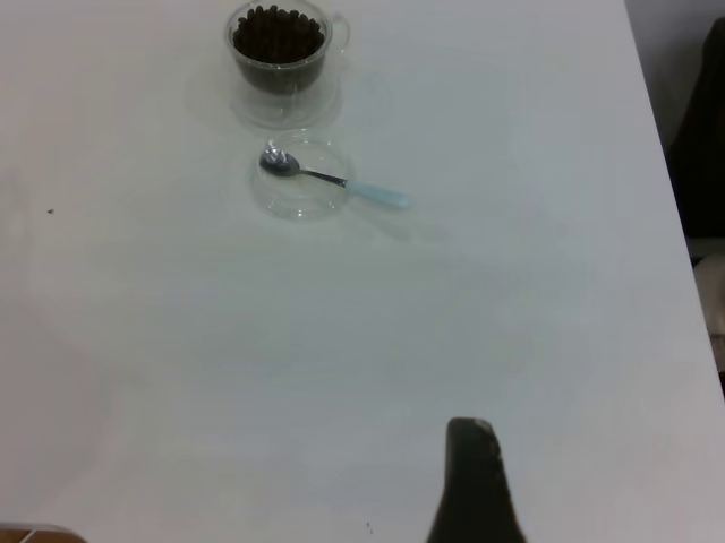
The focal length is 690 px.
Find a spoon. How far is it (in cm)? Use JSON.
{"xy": [275, 161], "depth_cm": 57.9}
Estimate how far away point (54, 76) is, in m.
0.625
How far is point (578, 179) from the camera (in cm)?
58.5
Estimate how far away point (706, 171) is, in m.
0.977
